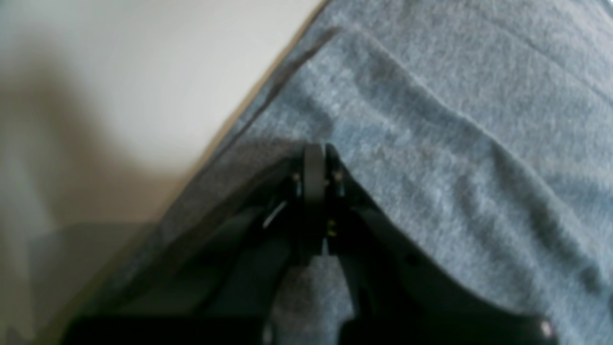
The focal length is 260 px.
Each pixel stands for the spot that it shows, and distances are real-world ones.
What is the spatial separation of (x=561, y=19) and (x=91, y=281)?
263 millimetres

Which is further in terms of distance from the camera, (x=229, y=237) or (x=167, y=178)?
(x=167, y=178)

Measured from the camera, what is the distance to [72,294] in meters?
0.096

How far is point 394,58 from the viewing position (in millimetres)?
133

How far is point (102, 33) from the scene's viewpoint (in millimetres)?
119

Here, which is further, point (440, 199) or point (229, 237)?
point (440, 199)

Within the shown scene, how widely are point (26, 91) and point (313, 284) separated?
5.85 inches

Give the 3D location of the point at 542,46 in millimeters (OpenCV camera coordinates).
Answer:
(128, -71, 142)

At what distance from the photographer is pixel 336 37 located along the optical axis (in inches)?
5.12

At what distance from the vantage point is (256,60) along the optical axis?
121mm

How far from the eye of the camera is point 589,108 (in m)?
0.134

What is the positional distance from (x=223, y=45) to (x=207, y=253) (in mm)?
100

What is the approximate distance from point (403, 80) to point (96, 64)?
142 mm

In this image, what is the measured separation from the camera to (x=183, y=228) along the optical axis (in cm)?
10.7

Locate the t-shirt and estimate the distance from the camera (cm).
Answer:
(454,144), 12.6 cm

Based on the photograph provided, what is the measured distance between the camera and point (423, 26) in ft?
0.461

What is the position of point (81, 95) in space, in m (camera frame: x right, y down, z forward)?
(-0.100, -0.035, 0.112)
